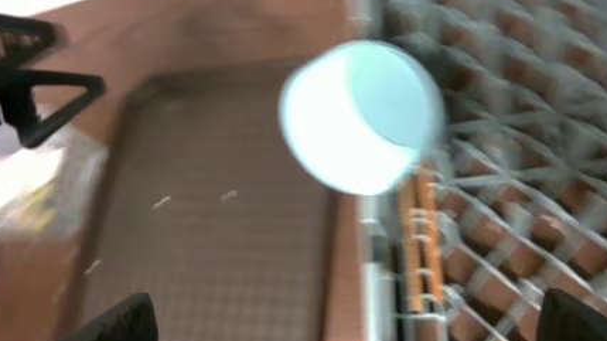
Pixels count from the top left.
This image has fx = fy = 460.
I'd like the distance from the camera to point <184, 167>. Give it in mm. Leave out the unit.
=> 546
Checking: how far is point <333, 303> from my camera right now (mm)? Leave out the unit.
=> 426
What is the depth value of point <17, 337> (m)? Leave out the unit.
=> 0.554
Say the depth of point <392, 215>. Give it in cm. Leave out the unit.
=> 38.7
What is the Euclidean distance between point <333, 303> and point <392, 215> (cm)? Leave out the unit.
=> 10.5
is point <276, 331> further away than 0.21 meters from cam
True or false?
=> true
